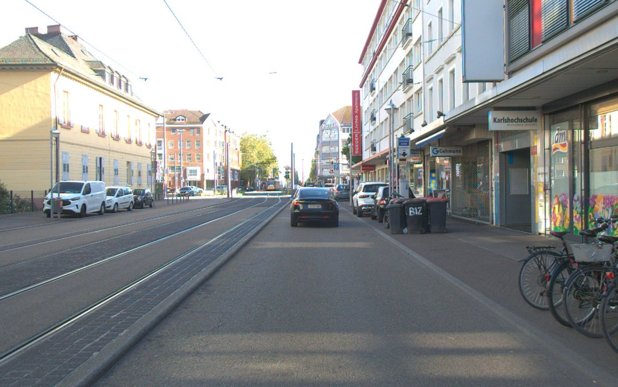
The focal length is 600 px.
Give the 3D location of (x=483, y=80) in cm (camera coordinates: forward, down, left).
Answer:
(1924, -350, -569)

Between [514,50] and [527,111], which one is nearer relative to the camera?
[527,111]

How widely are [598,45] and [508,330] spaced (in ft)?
18.5

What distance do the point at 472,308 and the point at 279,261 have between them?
5368 millimetres

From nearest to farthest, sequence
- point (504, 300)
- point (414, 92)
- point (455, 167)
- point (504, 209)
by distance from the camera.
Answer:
point (504, 300) → point (504, 209) → point (455, 167) → point (414, 92)

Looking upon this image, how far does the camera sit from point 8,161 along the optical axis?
38677mm

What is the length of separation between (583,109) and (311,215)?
417 inches

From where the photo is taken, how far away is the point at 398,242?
52.4 feet

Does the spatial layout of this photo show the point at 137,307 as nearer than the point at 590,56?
Yes

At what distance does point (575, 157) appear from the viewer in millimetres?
14529

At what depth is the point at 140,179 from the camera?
58.4 meters

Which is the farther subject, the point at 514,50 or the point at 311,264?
the point at 514,50

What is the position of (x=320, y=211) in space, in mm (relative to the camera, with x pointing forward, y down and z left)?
(21876, 638, -411)

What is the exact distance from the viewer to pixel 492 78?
62.0 ft

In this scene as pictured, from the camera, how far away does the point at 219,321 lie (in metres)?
6.83

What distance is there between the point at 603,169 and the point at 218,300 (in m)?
9.66

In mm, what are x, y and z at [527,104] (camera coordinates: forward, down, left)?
(16192, -2314, -5995)

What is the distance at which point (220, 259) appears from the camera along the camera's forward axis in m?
11.8

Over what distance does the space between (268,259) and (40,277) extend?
443 cm

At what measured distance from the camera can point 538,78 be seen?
40.6ft

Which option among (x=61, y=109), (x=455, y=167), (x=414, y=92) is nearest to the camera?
(x=455, y=167)

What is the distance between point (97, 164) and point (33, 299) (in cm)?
4116

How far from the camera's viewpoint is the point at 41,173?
128ft
